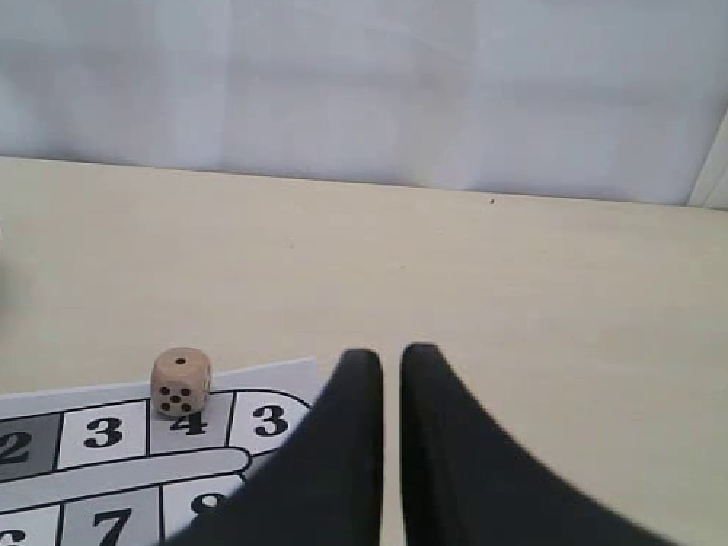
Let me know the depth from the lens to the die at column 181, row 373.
40.4cm
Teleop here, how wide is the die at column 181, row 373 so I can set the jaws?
3.1cm
